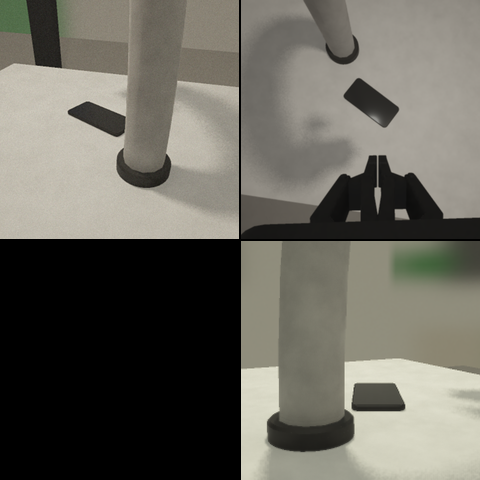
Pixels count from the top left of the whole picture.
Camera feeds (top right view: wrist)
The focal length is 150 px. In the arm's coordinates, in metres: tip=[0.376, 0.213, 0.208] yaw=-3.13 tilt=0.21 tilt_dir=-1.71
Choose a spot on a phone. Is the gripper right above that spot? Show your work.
Phone: pixel (371, 102)
Where the gripper would land: (374, 144)
Offset right in the image ≈ -0.007 m
Offset up in the image ≈ 0.115 m
Image right, in the arm's axes = (cos(yaw), sin(yaw)) = (cos(-3.13), sin(-3.13)) = (-1.000, -0.012)
Image up, in the arm's axes = (-sin(yaw), cos(yaw)) = (0.012, -1.000)
Move = offset right * image right + offset up * image up = -0.007 * (-1.000, -0.012) + 0.115 * (0.012, -1.000) = (0.008, -0.115) m
Target = tip + move = (0.376, 0.213) + (0.008, -0.115) = (0.384, 0.098) m
Distance to move = sqrt(0.008^2 + (-0.115)^2) = 0.115 m
Lined up (within 0.02 m)? 0.115 >= 0.02, so no
